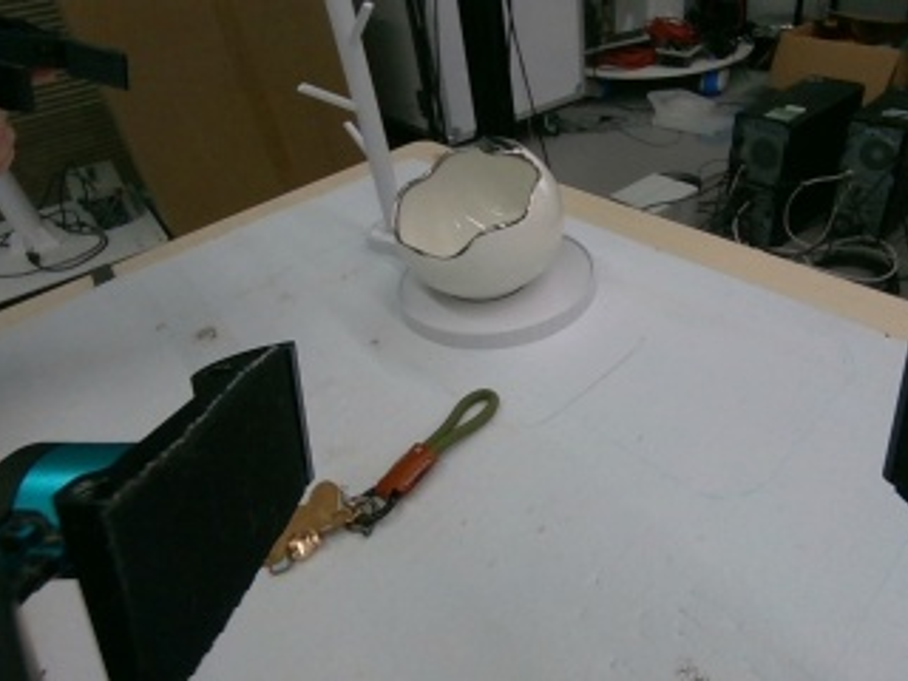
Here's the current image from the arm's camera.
Of the white egg-shaped bowl and the keychain, the one nearer the lens is the keychain.
From the image, the width of the white egg-shaped bowl is estimated at 4.9 in.
The keychain located at (333, 512) and the white egg-shaped bowl located at (486, 251) sit about 7.9 in from each other.
